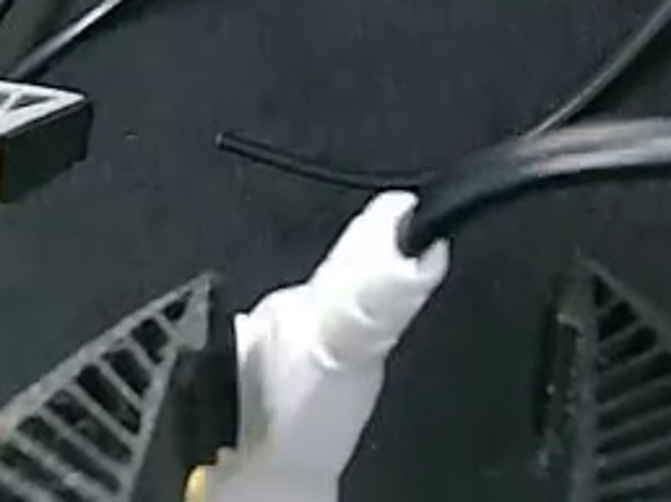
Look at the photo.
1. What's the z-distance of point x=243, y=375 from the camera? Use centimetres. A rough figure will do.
12
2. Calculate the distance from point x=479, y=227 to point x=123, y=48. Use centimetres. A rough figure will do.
10
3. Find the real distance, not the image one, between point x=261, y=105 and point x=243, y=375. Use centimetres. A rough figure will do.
14
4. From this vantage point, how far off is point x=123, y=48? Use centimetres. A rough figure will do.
27
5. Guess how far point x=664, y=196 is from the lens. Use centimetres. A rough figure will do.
22
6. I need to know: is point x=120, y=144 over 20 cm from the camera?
Yes.
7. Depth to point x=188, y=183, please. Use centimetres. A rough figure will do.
25
